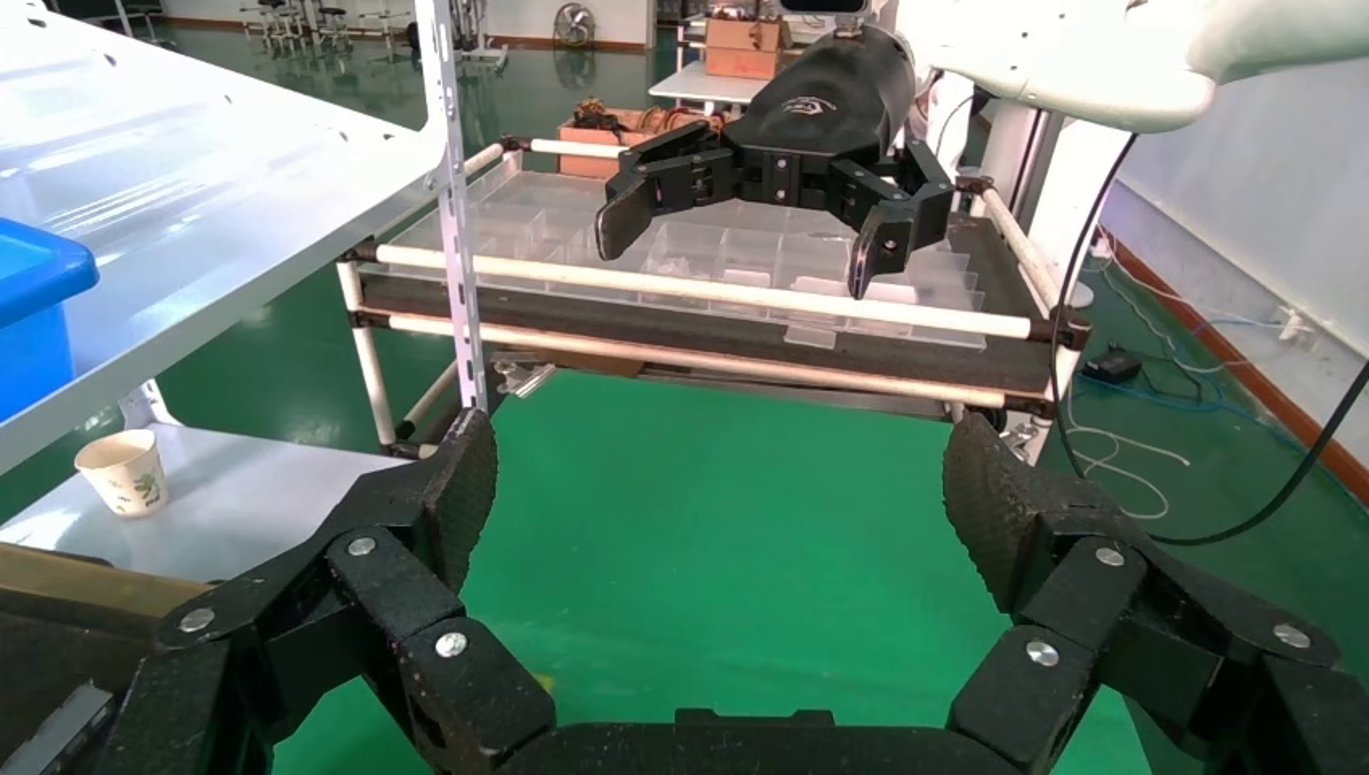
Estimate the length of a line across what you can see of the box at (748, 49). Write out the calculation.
Actual size ≈ 43.8 cm
Endpoints: (707, 48), (781, 50)
Size in pixels = √((781 - 707)² + (50 - 48)²) = 74 px
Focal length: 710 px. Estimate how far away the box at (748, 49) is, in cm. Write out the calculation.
Depth = focal length · actual size / size in pixels = 710 · 43.8 / 74 = 420.2 cm
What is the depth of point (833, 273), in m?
1.201
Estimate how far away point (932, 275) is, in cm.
117.7
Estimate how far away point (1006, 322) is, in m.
0.987
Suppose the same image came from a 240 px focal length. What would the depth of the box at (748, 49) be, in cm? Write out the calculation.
Depth = focal length · actual size / size in pixels = 240 · 43.8 / 74 = 142.1 cm
